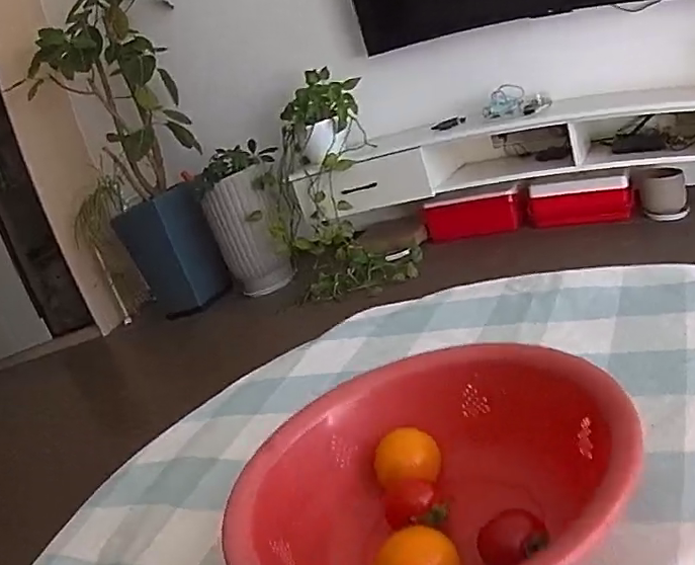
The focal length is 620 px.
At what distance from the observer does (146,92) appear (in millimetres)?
2537

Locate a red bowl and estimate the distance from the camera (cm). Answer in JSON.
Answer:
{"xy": [623, 451], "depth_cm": 22.1}

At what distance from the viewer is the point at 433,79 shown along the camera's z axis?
7.345ft

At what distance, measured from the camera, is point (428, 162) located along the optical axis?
208.6 cm

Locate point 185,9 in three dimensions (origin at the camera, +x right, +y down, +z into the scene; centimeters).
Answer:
(-76.0, -122.4, 249.3)

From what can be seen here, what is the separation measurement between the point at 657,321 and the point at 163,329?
2.549 metres

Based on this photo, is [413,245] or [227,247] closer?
[413,245]

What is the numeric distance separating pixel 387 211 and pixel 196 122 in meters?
0.987

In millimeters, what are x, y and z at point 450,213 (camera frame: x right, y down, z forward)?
(357, -253, 2219)

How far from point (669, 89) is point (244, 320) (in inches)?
67.18

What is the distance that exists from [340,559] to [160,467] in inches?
9.22

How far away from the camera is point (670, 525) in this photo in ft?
0.776

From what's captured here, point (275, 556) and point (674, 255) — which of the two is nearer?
point (275, 556)

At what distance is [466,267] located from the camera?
1.989 m

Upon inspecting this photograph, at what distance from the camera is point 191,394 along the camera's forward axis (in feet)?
6.373

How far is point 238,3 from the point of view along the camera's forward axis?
94.06 inches

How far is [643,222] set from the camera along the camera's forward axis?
1.898m
